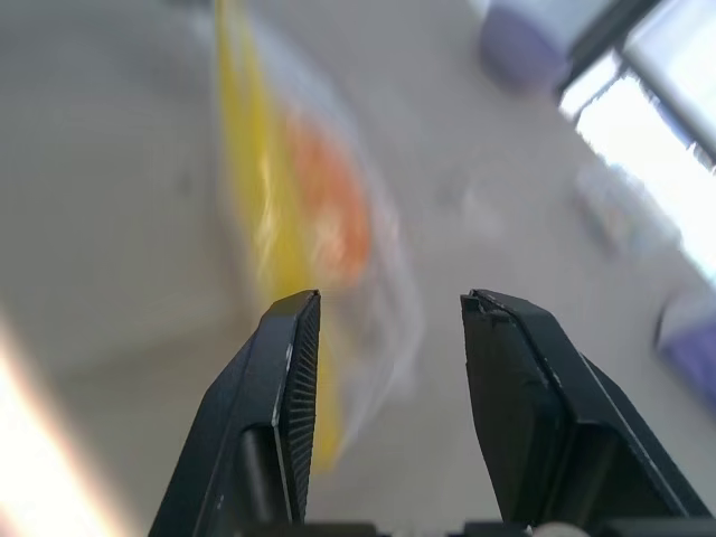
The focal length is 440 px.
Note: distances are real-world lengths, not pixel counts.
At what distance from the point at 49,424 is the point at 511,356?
0.507 feet

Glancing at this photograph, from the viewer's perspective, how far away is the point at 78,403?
15.4cm

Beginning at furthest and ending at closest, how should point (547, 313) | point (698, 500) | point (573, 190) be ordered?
point (573, 190) > point (547, 313) > point (698, 500)

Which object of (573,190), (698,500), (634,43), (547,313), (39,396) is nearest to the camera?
(698,500)

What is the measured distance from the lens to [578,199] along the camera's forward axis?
462 mm

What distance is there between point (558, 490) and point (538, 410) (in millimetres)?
14

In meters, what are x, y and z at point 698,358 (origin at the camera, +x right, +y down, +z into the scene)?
(0.295, 0.077, 0.373)

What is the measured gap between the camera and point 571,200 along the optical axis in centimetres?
45.1

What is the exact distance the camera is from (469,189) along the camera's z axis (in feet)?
1.19

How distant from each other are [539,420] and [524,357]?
0.01 meters

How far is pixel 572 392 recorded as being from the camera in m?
0.06

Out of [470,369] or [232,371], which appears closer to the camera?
[232,371]

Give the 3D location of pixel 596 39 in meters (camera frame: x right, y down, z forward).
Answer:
(0.464, -0.440, 0.833)

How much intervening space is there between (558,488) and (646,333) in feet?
1.29

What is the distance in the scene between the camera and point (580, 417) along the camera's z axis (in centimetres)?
5.9

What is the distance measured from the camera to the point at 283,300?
3.42 inches

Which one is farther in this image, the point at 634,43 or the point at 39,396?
the point at 634,43

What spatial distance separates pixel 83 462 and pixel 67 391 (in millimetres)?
26

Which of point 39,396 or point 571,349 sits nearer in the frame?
point 571,349

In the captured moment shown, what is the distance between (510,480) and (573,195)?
0.46 m

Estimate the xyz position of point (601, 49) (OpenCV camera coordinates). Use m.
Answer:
(0.481, -0.427, 0.847)

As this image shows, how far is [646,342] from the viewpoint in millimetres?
377

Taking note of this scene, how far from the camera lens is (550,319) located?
77mm
